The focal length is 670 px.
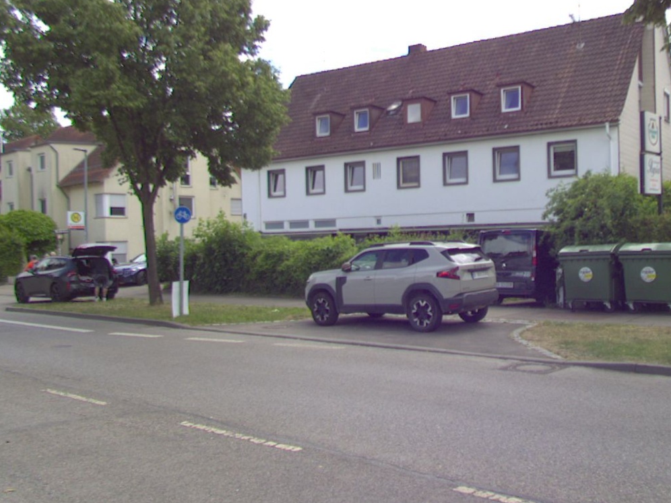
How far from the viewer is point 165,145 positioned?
19.0 meters

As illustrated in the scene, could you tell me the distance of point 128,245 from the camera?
42.9m

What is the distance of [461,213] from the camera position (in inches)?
1142

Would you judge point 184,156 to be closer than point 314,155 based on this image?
Yes

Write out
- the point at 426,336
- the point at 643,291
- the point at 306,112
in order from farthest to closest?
1. the point at 306,112
2. the point at 643,291
3. the point at 426,336

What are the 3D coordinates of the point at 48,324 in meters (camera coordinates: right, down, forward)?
(-7.13, 1.77, 18.12)

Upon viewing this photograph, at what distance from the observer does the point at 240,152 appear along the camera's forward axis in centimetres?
1969

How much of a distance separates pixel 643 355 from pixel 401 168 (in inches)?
907

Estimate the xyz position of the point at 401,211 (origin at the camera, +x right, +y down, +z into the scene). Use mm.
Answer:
(3130, -1799, 31046)

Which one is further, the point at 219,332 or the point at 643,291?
the point at 219,332

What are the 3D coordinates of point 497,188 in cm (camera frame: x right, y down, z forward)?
(689, -263, 2787)

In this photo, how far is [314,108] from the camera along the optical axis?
3764 centimetres

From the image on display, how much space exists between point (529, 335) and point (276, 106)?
35.4 ft

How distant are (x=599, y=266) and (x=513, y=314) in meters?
2.19

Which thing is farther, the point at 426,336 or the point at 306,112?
the point at 306,112

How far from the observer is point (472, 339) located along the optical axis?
11374 mm

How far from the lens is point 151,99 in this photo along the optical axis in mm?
19508

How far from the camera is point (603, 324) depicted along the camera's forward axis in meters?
12.0

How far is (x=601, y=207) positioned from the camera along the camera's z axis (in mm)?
13364

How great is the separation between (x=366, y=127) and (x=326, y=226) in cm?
526

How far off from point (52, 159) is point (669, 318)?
40.6m

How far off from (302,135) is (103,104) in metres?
20.8

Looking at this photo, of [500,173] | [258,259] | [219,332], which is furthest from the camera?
[500,173]
